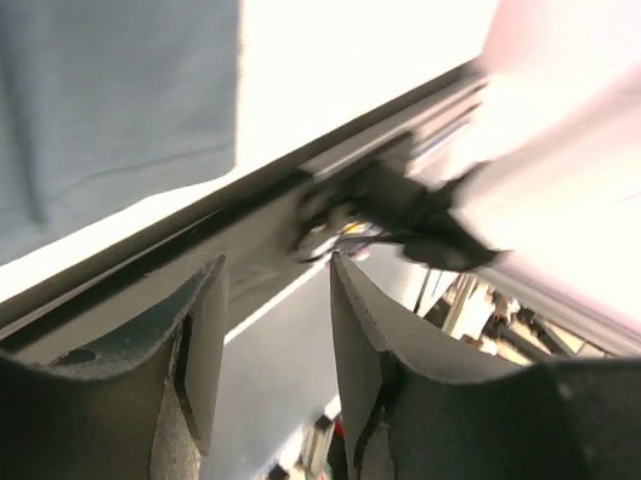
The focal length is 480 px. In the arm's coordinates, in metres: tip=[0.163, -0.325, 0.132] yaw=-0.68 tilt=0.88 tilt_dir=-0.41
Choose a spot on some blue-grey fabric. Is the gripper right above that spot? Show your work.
Blue-grey fabric: pixel (62, 45)
Spot straight below the gripper: (59, 132)
Offset right in the image ≈ 0.012 m
Offset up in the image ≈ 0.037 m
Image right, in the arm's axes = (cos(yaw), sin(yaw)) = (cos(-0.68), sin(-0.68)) = (0.778, -0.629)
Image up, in the arm's axes = (-sin(yaw), cos(yaw)) = (0.629, 0.778)
Move = offset right × image right + offset up × image up = 0.012 × (0.778, -0.629) + 0.037 × (0.629, 0.778) = (0.033, 0.021) m
Goal = tip + move = (0.163, -0.325) + (0.033, 0.021) = (0.196, -0.304) m
Length of the move = √(0.033² + 0.021²) = 0.039 m
Lined up (within 0.02 m)? 0.039 ≥ 0.02, so no
